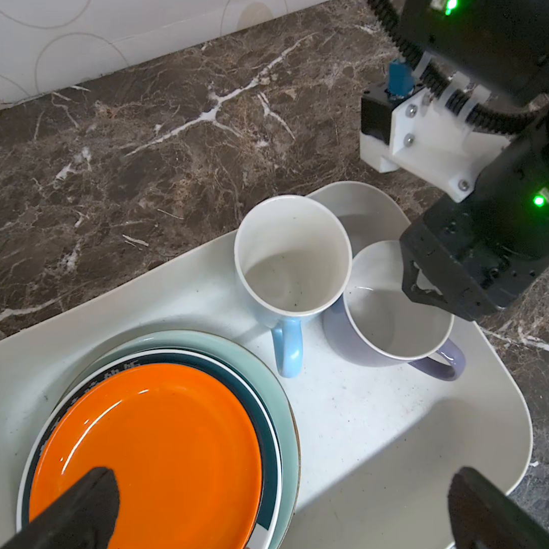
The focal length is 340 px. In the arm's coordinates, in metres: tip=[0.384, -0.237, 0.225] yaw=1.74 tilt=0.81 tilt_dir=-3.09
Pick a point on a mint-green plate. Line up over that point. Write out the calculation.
Mint-green plate: pixel (205, 343)
Going straight down, the gripper lands at: (251, 447)
Offset right in the picture ≈ -0.040 m
Offset up in the picture ≈ 0.077 m
Picture right, in the arm's axes = (cos(yaw), sin(yaw)) = (cos(1.74), sin(1.74)) = (-0.168, 0.986)
Picture up, in the arm's axes = (-sin(yaw), cos(yaw)) = (-0.986, -0.168)
Move = offset right × picture right + offset up × picture up = -0.040 × (-0.168, 0.986) + 0.077 × (-0.986, -0.168) = (-0.069, -0.052) m
Goal = tip + move = (0.384, -0.237) + (-0.069, -0.052) = (0.315, -0.289) m
Distance to move = √((-0.069)² + (-0.052)²) = 0.086 m
Lined up to begin with (within 0.02 m)? 0.086 ≥ 0.02, so no
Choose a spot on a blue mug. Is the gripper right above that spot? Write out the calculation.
Blue mug: pixel (292, 247)
Going straight down, the gripper lands at: (251, 447)
Offset right in the picture ≈ 0.031 m
Offset up in the picture ≈ 0.147 m
Picture right, in the arm's axes = (cos(yaw), sin(yaw)) = (cos(1.74), sin(1.74)) = (-0.168, 0.986)
Picture up, in the arm's axes = (-sin(yaw), cos(yaw)) = (-0.986, -0.168)
Move = offset right × picture right + offset up × picture up = 0.031 × (-0.168, 0.986) + 0.147 × (-0.986, -0.168) = (-0.150, 0.006) m
Goal = tip + move = (0.384, -0.237) + (-0.150, 0.006) = (0.234, -0.231) m
Distance to move = √((-0.150)² + 0.006²) = 0.150 m
Lined up (within 0.02 m)? 0.150 ≥ 0.02, so no
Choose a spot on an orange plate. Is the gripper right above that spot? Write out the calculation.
Orange plate: pixel (161, 425)
Going straight down, the gripper lands at: (251, 447)
Offset right in the picture ≈ -0.066 m
Offset up in the picture ≈ 0.015 m
Picture right, in the arm's axes = (cos(yaw), sin(yaw)) = (cos(1.74), sin(1.74)) = (-0.168, 0.986)
Picture up, in the arm's axes = (-sin(yaw), cos(yaw)) = (-0.986, -0.168)
Move = offset right × picture right + offset up × picture up = -0.066 × (-0.168, 0.986) + 0.015 × (-0.986, -0.168) = (-0.004, -0.068) m
Goal = tip + move = (0.384, -0.237) + (-0.004, -0.068) = (0.380, -0.305) m
Distance to move = √((-0.004)² + (-0.068)²) = 0.068 m
Lined up (within 0.02 m)? 0.068 ≥ 0.02, so no
